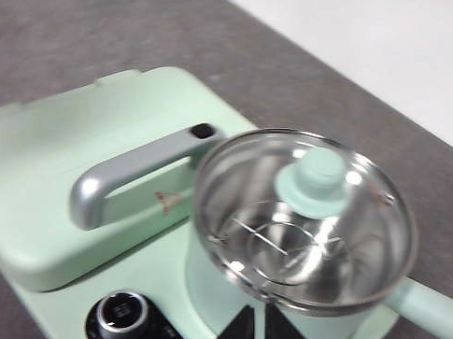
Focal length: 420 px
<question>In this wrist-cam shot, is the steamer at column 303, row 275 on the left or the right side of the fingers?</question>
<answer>right</answer>
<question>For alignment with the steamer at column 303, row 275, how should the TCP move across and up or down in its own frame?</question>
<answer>right 36 millimetres, down 92 millimetres</answer>
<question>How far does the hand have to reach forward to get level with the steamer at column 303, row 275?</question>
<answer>192 millimetres</answer>
